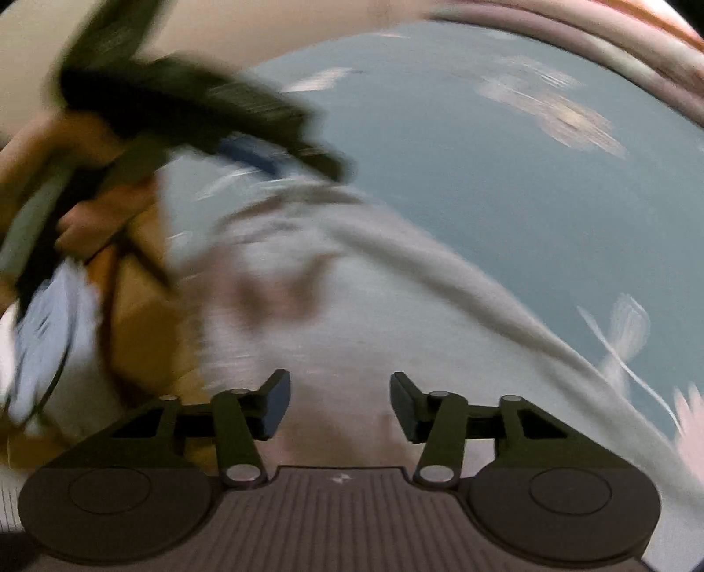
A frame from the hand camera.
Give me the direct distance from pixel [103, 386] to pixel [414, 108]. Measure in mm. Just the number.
561
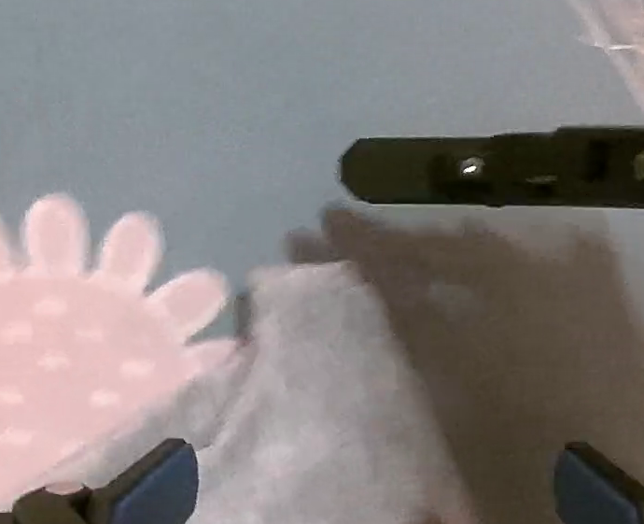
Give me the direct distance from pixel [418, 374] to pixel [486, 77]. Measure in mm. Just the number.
209
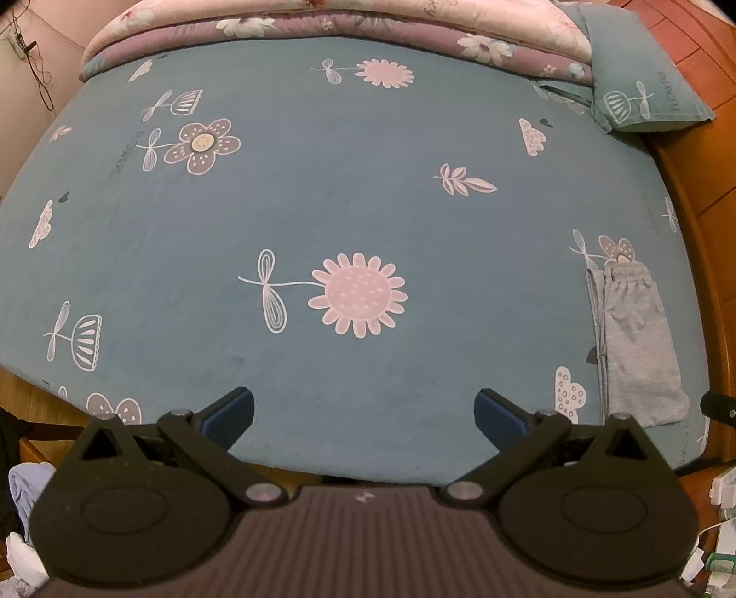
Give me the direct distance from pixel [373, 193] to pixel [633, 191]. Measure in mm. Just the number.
712
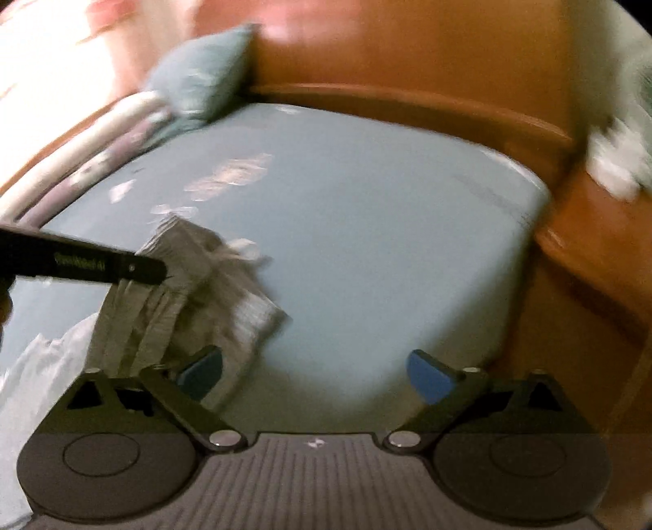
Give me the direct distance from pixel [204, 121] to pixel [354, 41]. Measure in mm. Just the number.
573
